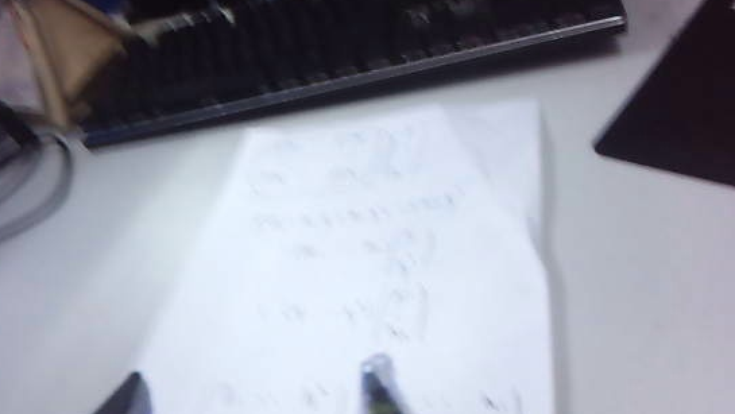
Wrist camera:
Question: Tell me the along-axis distance from the gripper's tips to the paper at (362, 239). No need to be exact.
Answer: Close to 204 mm.

Question: Work out how far left or right the paper at (362, 239) is from the claw. No need to be exact.
Answer: Probably 33 mm to the right.

